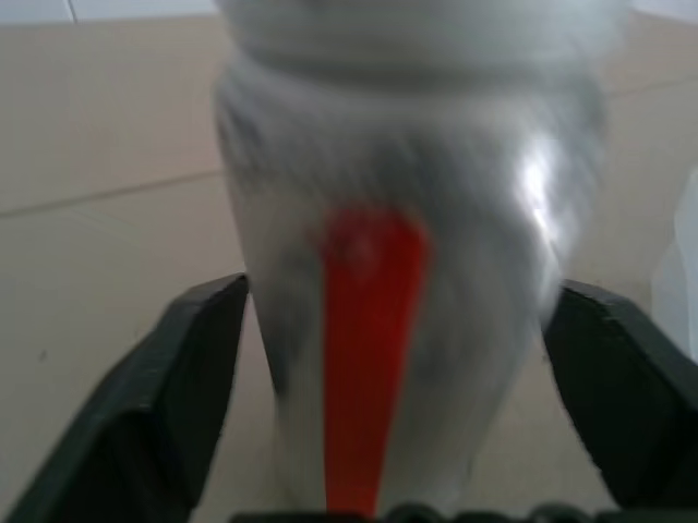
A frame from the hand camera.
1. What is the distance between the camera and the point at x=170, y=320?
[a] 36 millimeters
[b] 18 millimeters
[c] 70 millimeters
c
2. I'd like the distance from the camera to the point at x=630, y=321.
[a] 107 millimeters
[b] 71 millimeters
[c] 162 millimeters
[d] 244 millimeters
b
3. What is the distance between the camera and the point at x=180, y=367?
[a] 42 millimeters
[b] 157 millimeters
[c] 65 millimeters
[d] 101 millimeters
c
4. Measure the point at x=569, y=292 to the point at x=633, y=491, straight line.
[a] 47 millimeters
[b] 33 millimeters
b
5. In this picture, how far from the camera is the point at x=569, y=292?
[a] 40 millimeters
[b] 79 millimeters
b
